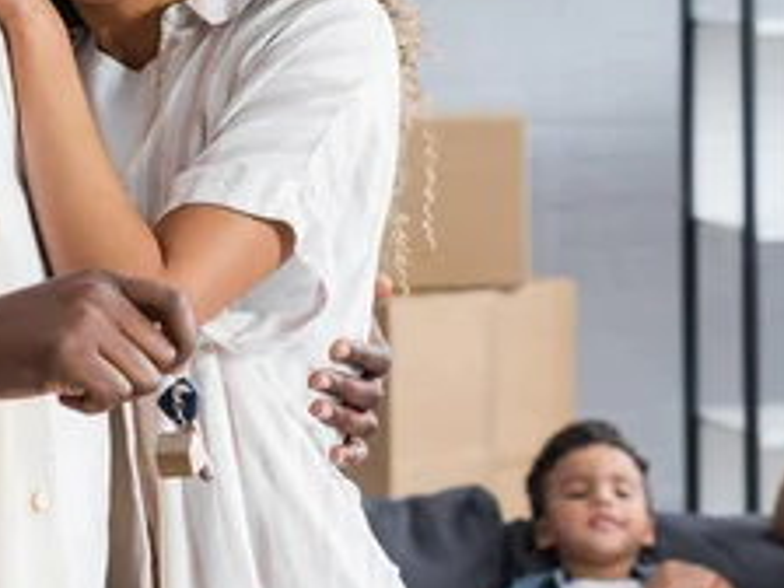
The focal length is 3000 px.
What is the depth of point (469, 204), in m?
4.629
